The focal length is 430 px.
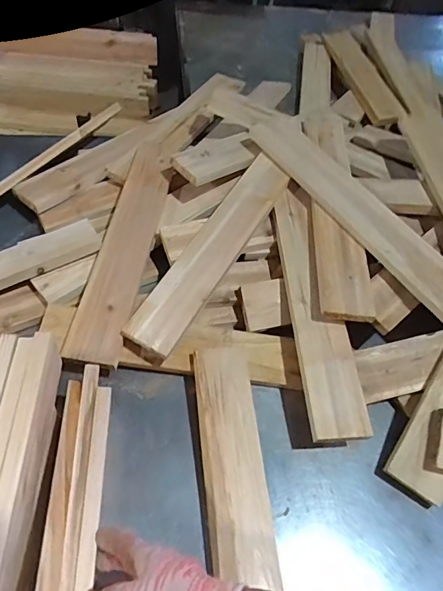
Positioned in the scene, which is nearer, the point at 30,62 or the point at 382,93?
the point at 382,93

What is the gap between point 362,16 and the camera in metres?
1.671

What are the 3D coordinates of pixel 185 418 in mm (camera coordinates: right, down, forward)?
(-53, 183, 639)

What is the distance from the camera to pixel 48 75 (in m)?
1.380

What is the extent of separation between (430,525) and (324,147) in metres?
0.696

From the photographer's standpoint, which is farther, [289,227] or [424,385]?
[289,227]

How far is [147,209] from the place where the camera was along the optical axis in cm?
80.4

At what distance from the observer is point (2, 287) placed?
27.59 inches

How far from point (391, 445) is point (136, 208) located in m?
0.586

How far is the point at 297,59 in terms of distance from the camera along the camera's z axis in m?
1.416

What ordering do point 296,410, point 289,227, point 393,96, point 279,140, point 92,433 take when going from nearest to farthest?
point 92,433
point 296,410
point 289,227
point 279,140
point 393,96

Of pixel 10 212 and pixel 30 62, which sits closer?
pixel 10 212

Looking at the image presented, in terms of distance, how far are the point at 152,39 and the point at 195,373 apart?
132.4 centimetres

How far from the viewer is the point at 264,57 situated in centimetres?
142.0

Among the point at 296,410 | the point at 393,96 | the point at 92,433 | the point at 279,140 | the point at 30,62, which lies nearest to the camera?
the point at 92,433

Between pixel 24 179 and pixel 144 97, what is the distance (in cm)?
71.0

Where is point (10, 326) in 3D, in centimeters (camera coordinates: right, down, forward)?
(-34.0, 5.1, 69.5)

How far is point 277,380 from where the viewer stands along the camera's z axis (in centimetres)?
68.1

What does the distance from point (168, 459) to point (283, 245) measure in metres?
0.402

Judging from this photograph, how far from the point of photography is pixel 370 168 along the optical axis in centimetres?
97.9

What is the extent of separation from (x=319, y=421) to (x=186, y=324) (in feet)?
0.776

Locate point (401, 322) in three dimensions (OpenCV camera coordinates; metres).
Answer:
(0.300, 0.045, 0.719)

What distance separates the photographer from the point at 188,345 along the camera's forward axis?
2.235 feet
